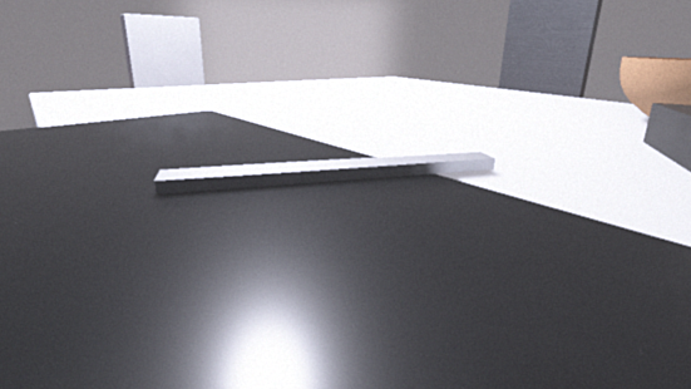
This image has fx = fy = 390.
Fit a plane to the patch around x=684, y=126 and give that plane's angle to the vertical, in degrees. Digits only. 0
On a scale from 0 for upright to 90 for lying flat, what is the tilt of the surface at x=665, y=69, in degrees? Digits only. 4
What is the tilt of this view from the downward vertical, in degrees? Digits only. 69
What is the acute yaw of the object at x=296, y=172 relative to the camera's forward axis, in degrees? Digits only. 75
